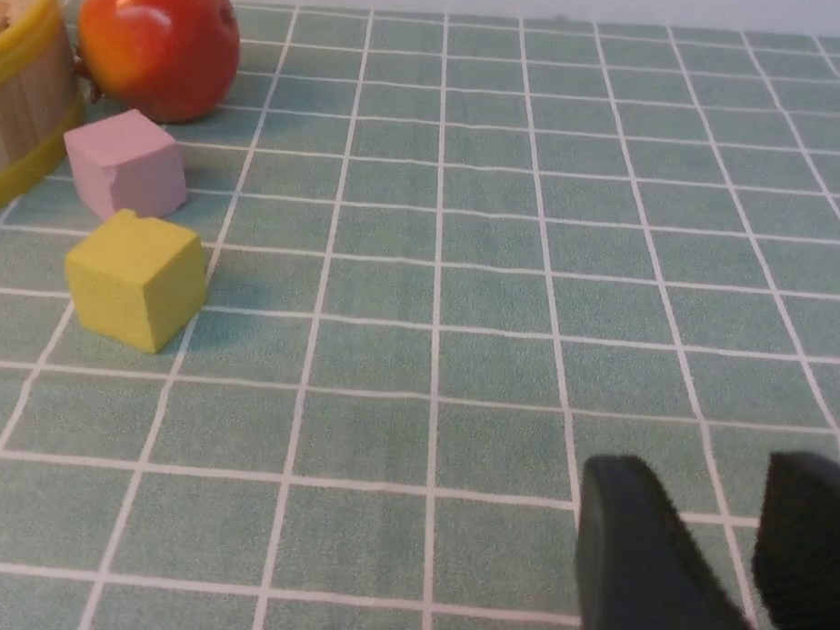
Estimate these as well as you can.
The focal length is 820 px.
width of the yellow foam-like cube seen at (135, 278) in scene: 53 mm
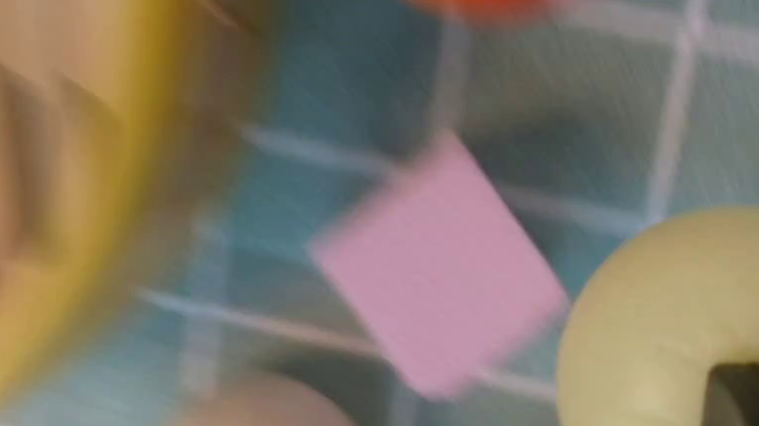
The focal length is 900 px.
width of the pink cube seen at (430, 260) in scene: 36 mm
